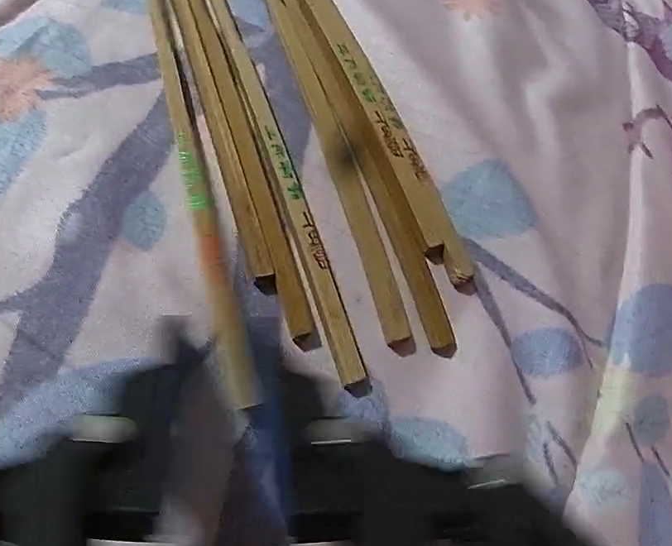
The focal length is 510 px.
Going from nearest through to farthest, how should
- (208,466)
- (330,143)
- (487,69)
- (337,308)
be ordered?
(208,466) < (337,308) < (330,143) < (487,69)

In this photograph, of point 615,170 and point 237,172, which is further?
point 615,170

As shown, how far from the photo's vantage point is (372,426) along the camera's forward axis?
13.3 centimetres

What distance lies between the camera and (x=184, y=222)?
0.138 metres

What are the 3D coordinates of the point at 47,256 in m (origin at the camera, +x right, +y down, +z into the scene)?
(-0.078, -0.003, 0.122)

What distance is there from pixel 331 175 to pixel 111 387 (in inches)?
3.51

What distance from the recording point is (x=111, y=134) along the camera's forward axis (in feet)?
0.458

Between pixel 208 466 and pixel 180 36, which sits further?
pixel 180 36

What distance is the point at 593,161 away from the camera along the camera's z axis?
19.5cm

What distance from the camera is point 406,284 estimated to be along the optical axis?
0.495 ft

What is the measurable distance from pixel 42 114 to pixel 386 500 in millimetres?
144

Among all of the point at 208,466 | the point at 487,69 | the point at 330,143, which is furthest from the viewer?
the point at 487,69

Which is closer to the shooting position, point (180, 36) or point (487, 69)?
point (180, 36)

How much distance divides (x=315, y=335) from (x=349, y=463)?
56 millimetres

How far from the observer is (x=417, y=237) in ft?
0.509

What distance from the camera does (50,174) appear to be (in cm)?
12.9

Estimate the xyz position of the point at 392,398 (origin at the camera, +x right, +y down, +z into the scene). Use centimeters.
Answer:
(1.6, 3.5, 13.8)

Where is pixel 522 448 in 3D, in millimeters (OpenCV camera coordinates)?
(59, 54, 143)

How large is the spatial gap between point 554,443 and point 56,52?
21.0cm

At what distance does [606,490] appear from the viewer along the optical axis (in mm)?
144

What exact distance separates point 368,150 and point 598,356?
0.357ft

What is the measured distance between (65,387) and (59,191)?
0.187 ft

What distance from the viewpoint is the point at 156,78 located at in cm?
15.0
